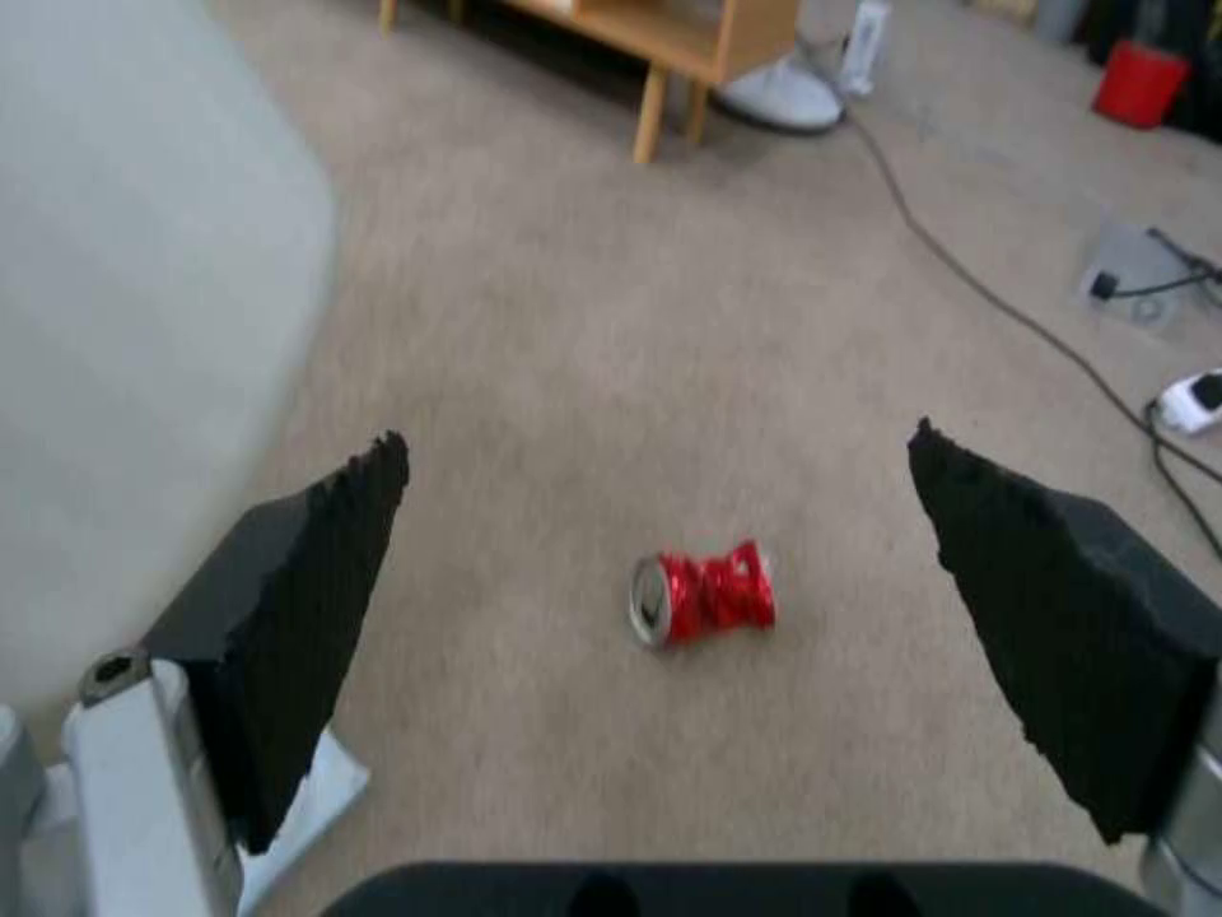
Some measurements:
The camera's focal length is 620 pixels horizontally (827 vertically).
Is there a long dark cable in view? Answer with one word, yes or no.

Yes

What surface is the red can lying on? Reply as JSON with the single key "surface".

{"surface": "beige carpet"}

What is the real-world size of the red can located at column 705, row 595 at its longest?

4.6 inches

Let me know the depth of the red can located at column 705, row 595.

19.7 inches

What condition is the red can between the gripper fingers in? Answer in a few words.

crushed and on its side

